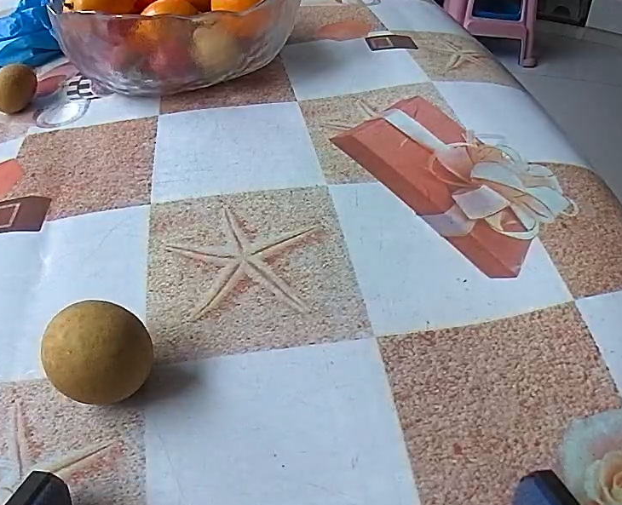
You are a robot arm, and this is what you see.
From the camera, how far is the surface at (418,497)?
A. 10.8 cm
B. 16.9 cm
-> A.
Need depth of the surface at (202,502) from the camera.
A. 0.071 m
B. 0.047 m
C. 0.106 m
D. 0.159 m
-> C.
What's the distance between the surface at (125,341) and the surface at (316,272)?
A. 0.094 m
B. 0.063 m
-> B.
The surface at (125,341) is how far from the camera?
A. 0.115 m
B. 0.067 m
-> A.
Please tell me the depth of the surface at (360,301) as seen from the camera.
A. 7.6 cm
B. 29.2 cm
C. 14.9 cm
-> C.
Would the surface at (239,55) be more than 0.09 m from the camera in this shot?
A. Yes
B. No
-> A.
